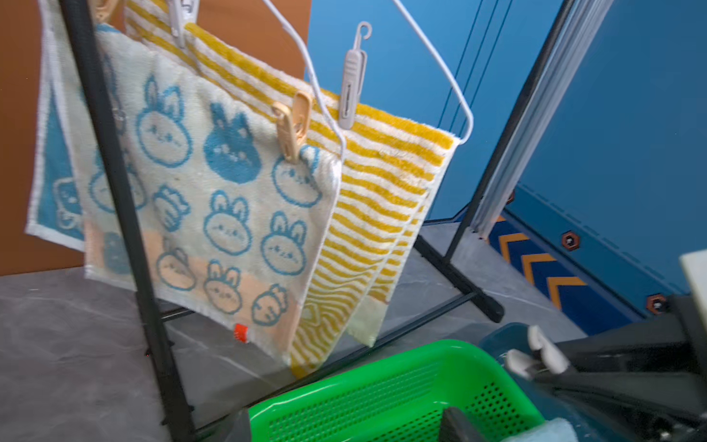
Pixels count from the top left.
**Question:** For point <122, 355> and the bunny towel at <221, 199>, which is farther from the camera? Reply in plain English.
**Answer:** Ranking point <122, 355> and the bunny towel at <221, 199> by depth, the farther comes out as point <122, 355>.

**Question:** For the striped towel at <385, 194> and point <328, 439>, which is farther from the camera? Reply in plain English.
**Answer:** Ranking the striped towel at <385, 194> and point <328, 439> by depth, the farther comes out as point <328, 439>.

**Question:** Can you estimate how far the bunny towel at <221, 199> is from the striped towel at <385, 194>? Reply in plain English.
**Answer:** In the real scene, the striped towel at <385, 194> and the bunny towel at <221, 199> are separated by 15.5 cm, point to point.

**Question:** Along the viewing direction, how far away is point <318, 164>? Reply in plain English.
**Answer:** Point <318, 164> appears at a camera distance of 25.4 cm.

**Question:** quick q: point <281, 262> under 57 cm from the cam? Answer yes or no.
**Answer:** Yes.

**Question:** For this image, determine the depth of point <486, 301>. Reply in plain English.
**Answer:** The z-distance from the camera to point <486, 301> is 66.1 cm.

